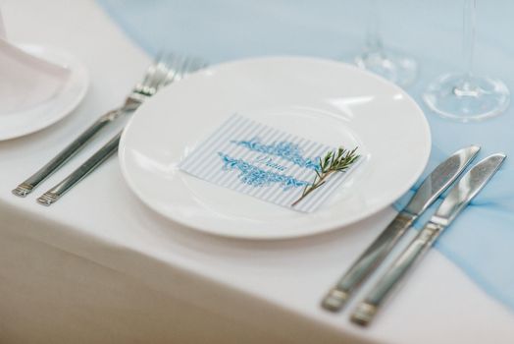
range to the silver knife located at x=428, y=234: 1.000 m
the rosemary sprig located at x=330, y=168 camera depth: 1.061 m
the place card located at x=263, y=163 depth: 1.088 m
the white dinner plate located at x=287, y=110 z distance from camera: 1.151 m
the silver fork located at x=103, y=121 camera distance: 1.175 m
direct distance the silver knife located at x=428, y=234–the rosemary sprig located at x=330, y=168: 0.107 m
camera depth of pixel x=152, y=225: 1.042 m
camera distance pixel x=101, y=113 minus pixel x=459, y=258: 0.216 m
